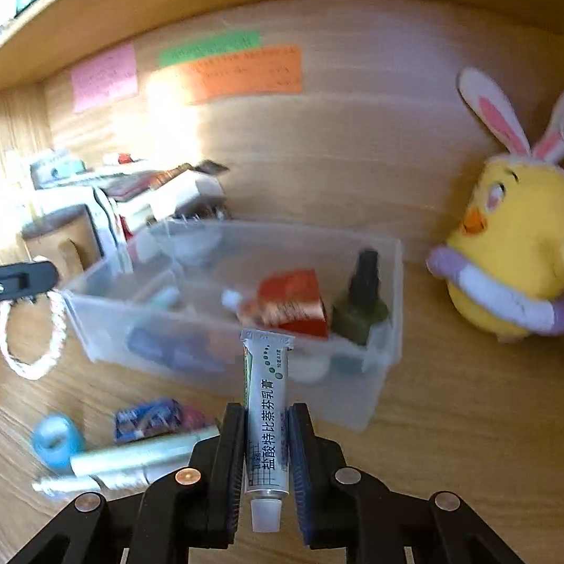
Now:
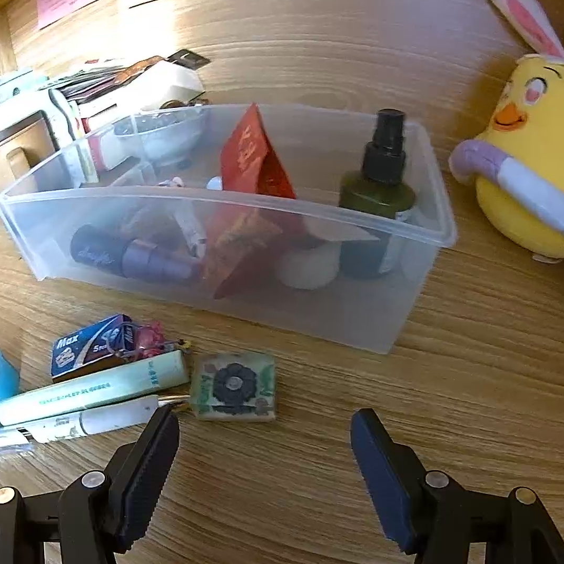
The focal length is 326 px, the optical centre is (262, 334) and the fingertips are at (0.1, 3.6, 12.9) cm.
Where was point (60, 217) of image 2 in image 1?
[118, 319]
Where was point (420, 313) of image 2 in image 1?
[392, 397]
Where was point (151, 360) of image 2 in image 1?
[197, 434]
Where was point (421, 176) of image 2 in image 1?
[391, 296]
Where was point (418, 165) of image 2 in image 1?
[390, 286]
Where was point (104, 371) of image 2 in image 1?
[160, 439]
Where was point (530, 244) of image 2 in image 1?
[492, 330]
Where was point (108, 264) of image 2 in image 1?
[156, 357]
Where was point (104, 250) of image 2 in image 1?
[154, 349]
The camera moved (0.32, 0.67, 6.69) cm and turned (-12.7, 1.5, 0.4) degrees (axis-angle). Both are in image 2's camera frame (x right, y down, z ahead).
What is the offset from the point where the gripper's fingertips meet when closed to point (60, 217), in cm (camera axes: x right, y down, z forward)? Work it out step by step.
Match in image 1: (118, 319)
Lens distortion: too large to triangulate
Depth ≈ 14.5 cm
Right of the camera ≈ -11.1 cm
Down from the camera ≈ -6.4 cm
Offset = (right, down, depth) − fingertips = (-11.1, -6.4, 14.5) − (0.1, 3.6, 12.9) = (-11.2, -10.0, 1.6) cm
Between the fingers? no
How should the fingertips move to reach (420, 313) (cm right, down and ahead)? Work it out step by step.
Match in image 1: (392, 397)
Lens distortion: large, but it mostly cancels out here
Corrected for the turn = (392, 397) rotated by (12.7, -1.5, -0.4) degrees = (380, 323)
Parallax in x = 380 − 420 = -40 px
Pixels from centre = 380 − 262 = 118 px
Depth = (focal length × move right − pixels from centre × move ahead) ÷ parallax = (326 × 0.32 − 118 × 6.69) ÷ (-40) = (104.32 − 789.42) ÷ (-40) = -685.1 ÷ (-40) = 17.1 cm
Right of the camera ≈ 9.0 cm
Down from the camera ≈ -1.2 cm
Offset = (right, down, depth) − fingertips = (9.0, -1.2, 17.1) − (0.1, 3.6, 12.9) = (8.9, -4.8, 4.2) cm
Between the fingers? no
